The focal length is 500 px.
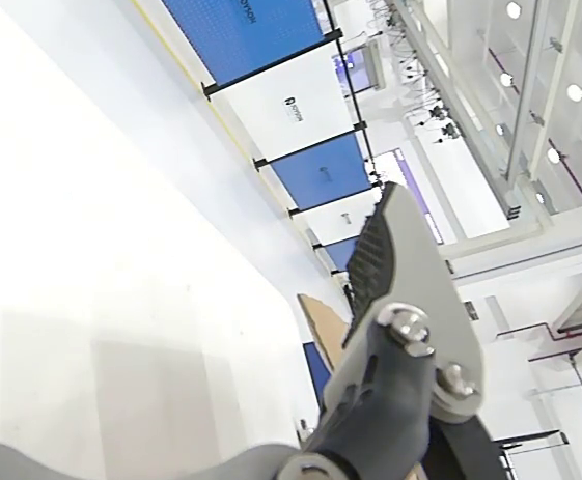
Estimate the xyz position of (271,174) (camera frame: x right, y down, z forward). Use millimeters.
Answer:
(-188, -675, 5364)

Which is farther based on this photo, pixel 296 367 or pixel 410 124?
pixel 410 124

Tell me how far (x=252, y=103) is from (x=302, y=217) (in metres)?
2.168

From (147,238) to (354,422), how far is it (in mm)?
414

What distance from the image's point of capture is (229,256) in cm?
75.8

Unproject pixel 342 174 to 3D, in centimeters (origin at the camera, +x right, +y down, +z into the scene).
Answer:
(53.4, -69.2, 559.5)

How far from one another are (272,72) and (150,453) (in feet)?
12.712

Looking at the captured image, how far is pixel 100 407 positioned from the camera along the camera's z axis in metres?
0.312

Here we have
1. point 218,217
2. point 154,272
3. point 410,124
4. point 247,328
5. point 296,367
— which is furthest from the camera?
point 410,124

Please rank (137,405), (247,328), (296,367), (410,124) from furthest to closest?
1. (410,124)
2. (296,367)
3. (247,328)
4. (137,405)

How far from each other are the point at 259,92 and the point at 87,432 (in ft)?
13.334

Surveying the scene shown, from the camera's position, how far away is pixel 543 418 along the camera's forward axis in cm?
870.1

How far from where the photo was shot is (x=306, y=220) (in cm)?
622.7

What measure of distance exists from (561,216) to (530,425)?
3.341 metres

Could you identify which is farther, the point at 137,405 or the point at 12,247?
the point at 137,405

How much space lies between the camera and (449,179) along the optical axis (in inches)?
285.06

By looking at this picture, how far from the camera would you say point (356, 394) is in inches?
3.40

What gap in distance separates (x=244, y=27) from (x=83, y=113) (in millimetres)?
3372

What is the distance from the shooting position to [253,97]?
4.160 m

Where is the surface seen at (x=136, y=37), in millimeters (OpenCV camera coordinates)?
(-857, -1179, 2707)

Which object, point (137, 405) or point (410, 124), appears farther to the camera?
point (410, 124)

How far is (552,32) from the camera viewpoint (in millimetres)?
5786

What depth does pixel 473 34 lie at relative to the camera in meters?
7.151
